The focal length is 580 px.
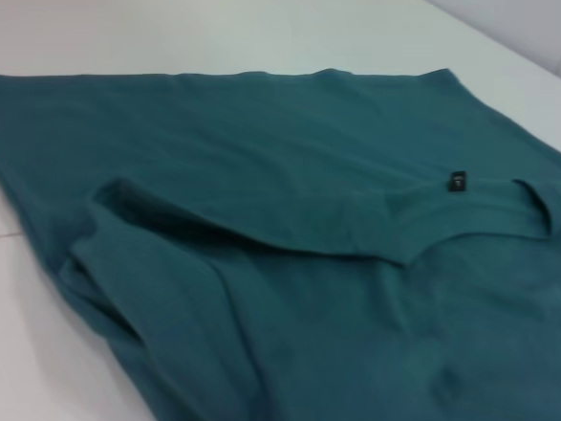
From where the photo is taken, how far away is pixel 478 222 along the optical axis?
424 mm

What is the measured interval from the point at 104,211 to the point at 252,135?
0.180 meters

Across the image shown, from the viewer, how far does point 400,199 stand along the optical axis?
1.336ft

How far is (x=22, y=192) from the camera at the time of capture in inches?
12.98

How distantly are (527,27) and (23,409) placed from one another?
893 millimetres

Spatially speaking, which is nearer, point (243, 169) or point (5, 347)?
point (5, 347)

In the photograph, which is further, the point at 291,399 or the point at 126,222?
the point at 126,222

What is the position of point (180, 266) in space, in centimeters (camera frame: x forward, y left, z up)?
(27.9, 4.8, -2.7)

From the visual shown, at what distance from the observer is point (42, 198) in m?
0.330

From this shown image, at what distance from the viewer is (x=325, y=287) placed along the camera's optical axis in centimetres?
32.8

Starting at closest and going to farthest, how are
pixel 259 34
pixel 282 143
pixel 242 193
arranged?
pixel 242 193 → pixel 282 143 → pixel 259 34

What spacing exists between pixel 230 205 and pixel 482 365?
0.171 metres

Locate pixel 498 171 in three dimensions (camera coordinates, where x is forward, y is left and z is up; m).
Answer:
(0.522, -0.193, 0.034)

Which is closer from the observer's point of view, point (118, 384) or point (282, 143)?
point (118, 384)

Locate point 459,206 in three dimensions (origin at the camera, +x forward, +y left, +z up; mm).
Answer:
(432, -131, 3)

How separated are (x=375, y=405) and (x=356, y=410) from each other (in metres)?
0.010

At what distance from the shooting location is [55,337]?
257mm

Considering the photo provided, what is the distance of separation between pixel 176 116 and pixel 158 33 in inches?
6.76

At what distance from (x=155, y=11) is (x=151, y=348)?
473mm

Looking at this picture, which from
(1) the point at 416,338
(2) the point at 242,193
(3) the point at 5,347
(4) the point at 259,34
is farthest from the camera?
(4) the point at 259,34

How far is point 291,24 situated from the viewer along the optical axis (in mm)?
719

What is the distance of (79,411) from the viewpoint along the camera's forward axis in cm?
23.2

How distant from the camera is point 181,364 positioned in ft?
0.809
